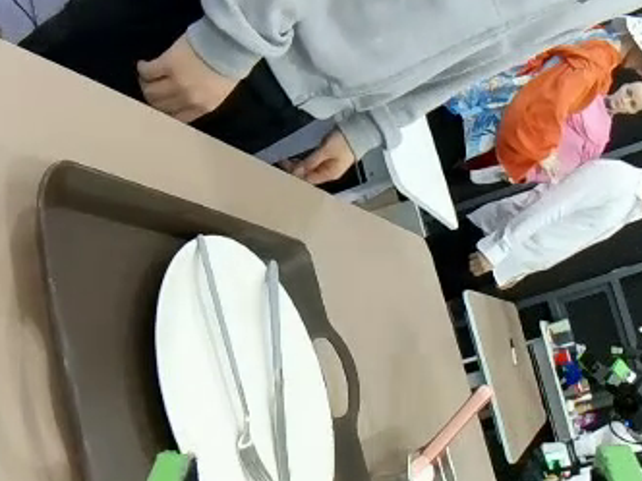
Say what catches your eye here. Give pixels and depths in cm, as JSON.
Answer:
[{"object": "plate", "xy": [205, 379], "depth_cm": 49.7}]

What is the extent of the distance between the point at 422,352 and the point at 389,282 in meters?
0.13

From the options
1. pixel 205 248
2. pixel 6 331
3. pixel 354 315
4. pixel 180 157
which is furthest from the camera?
pixel 354 315

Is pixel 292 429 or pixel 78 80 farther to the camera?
pixel 292 429

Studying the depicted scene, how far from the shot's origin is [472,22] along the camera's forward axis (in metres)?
0.69

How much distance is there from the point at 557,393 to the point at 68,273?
3844mm

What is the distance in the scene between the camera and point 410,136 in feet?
5.53

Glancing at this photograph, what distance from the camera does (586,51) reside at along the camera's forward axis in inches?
80.12

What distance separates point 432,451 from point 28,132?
55.4 cm

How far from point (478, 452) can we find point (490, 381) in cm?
90.8

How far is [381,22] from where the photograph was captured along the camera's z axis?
0.70 metres

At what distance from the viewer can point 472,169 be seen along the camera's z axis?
92.37 inches

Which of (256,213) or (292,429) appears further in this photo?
(256,213)

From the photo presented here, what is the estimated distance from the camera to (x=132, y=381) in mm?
445

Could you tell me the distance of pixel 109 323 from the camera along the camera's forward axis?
443 millimetres

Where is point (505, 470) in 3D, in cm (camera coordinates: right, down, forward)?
(56.7, 71.5, 204.8)

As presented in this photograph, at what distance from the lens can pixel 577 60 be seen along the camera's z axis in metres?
2.01

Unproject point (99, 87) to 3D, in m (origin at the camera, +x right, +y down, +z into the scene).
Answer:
(-0.173, -0.119, 0.522)
